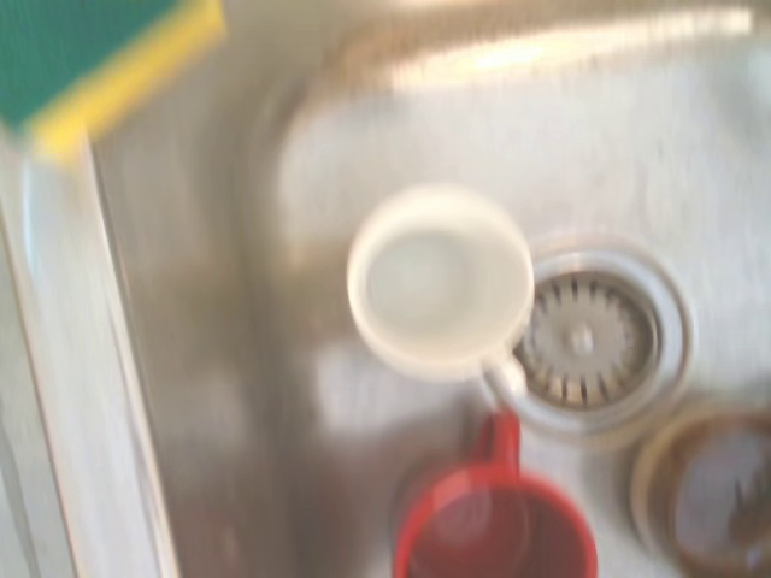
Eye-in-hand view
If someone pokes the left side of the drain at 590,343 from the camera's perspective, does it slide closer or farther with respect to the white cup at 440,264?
farther
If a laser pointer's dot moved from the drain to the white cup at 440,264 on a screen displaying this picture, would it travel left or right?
left
